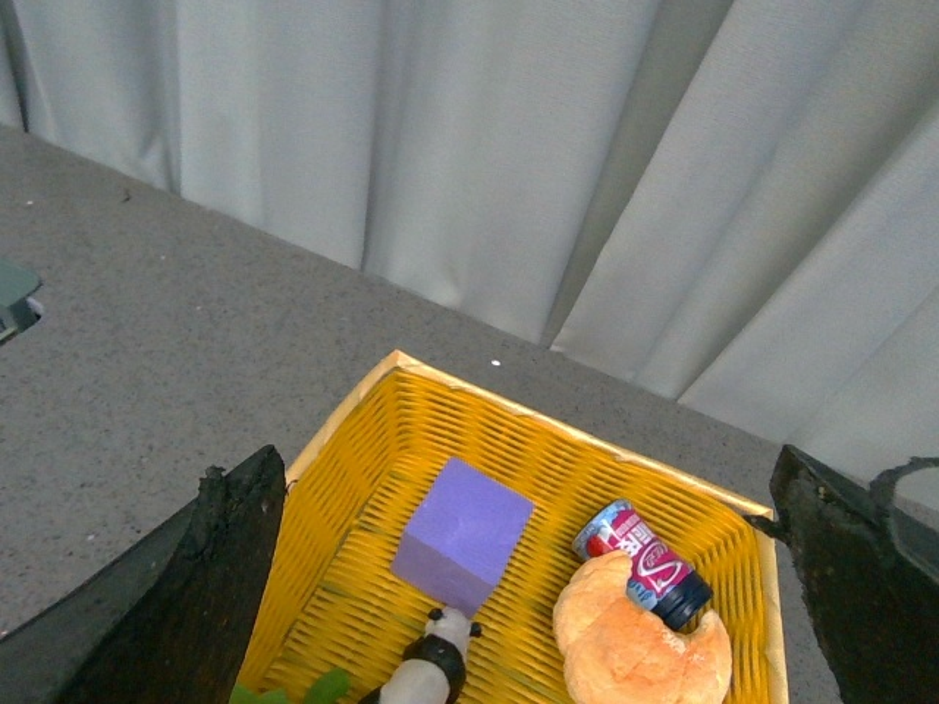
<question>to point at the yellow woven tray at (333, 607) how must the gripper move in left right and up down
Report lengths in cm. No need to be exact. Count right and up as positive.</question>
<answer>-9, -23</answer>
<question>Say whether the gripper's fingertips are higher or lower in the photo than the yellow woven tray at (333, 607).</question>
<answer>higher</answer>
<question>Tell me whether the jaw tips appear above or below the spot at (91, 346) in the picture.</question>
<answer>below</answer>
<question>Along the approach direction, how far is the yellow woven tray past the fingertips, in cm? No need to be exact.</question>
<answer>14</answer>
